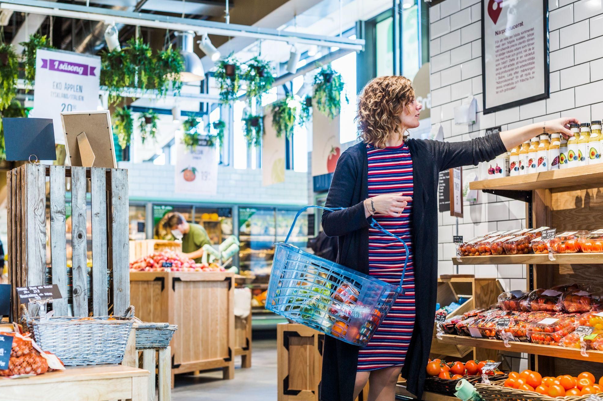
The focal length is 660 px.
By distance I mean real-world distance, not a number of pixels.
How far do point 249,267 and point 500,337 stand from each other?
28.0 feet

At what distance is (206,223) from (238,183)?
3.50 ft

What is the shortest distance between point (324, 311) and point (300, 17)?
6497 millimetres

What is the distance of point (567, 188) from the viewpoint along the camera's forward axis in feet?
11.3

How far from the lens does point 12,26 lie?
376 inches

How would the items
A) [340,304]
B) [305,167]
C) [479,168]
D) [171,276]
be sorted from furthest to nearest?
[305,167]
[171,276]
[479,168]
[340,304]

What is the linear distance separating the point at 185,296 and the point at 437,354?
2.97 metres

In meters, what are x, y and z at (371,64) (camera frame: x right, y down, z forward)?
(0.98, -1.89, 9.21)

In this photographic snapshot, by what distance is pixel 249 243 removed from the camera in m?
11.3

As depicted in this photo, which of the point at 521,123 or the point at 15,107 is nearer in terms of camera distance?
the point at 521,123

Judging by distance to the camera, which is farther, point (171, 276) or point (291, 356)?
point (171, 276)

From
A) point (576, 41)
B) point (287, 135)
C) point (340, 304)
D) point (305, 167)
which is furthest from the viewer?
point (305, 167)

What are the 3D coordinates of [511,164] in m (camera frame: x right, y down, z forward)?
(1.04, -0.18, 3.29)

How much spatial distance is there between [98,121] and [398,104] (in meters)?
1.38

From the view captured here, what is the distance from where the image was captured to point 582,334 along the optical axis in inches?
104

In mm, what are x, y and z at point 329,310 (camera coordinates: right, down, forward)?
(100, 398, 2386)

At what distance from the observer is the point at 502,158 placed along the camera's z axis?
11.5 ft

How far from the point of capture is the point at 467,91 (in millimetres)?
4520

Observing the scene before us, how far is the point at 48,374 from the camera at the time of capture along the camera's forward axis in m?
1.88

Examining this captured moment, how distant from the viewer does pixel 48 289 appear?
233 cm

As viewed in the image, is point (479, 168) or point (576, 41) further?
point (479, 168)

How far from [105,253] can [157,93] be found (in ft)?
19.0

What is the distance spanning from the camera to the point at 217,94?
12.4 m
